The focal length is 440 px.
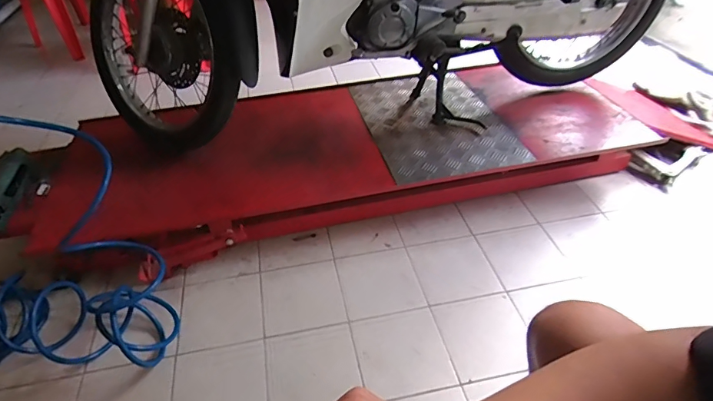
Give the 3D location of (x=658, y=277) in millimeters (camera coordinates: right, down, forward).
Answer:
(795, 204, 1192)

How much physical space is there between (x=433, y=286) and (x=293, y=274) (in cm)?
36.1

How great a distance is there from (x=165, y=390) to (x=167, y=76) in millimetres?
813

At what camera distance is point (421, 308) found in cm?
107.4

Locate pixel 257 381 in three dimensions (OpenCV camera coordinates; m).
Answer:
(-0.213, 0.385, 0.941)

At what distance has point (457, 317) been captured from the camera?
105.9 cm

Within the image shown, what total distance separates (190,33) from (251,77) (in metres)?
0.263

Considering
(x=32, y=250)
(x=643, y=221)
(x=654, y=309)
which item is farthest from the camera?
(x=643, y=221)

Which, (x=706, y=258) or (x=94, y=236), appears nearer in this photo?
(x=94, y=236)

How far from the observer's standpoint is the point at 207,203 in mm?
1113

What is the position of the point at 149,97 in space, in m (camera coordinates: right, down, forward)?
(-0.609, -0.303, 1.277)

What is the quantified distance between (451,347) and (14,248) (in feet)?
3.974

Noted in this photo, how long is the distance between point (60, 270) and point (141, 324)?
29.5 centimetres

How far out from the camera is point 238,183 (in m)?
1.125

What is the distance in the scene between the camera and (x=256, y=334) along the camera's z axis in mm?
1027

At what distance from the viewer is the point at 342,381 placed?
3.083 ft

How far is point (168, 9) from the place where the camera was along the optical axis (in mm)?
1156

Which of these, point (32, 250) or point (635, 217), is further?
point (635, 217)

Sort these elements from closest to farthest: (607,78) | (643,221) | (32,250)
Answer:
(32,250) → (643,221) → (607,78)

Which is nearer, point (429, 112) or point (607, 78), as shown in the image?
point (429, 112)

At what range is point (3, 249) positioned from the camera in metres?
1.209

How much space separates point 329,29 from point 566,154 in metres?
0.743

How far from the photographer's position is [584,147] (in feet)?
4.148
